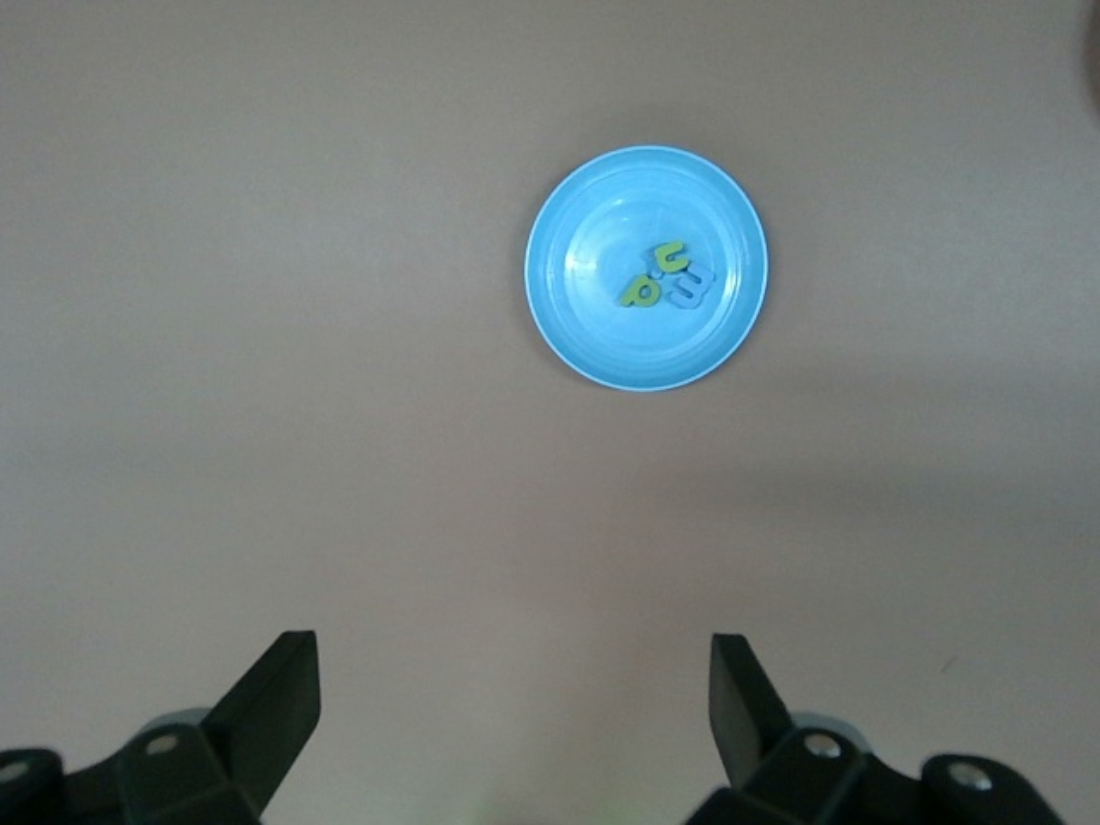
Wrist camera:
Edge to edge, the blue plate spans 7.9 inches.
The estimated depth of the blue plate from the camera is 22.8 inches.
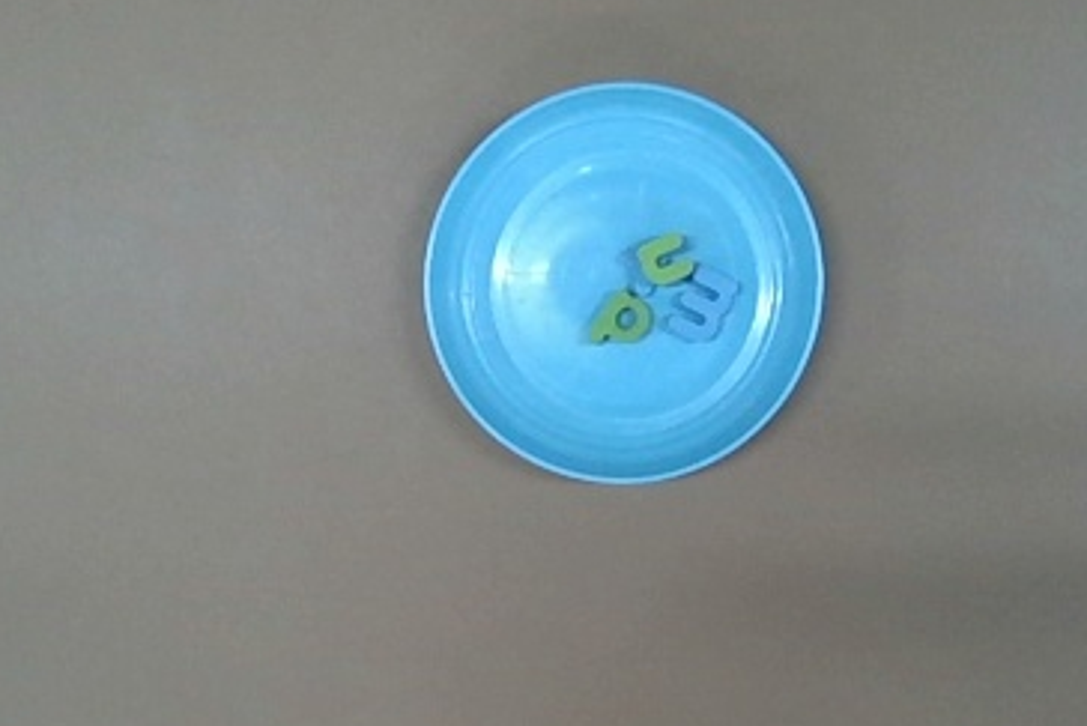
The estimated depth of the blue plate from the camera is 23.7 inches.
